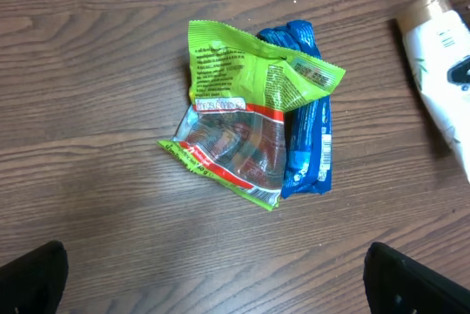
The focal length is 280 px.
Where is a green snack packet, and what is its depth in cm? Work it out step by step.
Location: (258, 78)
Opposite edges: (203, 174), (269, 43)
Span in the image = √((269 - 203)² + (174 - 43)²) = 147 px
Real span ≈ 12.8 cm
Distance from the camera = focal length × real span / span in the image = 280 × 12.8 / 147 = 24.4 cm
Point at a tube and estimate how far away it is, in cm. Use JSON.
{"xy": [441, 43], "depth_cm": 31.2}
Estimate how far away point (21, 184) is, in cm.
26.4
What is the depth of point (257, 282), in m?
0.302
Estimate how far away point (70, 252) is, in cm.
27.0
